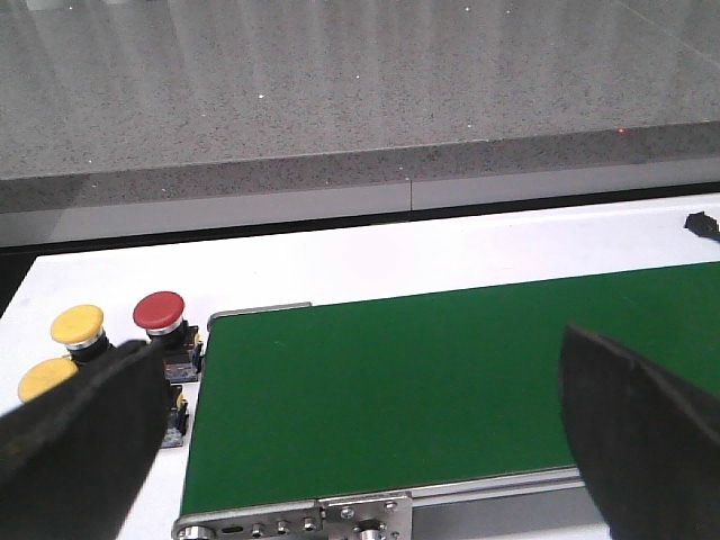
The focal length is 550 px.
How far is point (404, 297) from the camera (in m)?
0.424
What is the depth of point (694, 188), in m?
0.627
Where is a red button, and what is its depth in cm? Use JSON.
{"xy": [159, 309], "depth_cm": 42.4}
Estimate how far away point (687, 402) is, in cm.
7.1
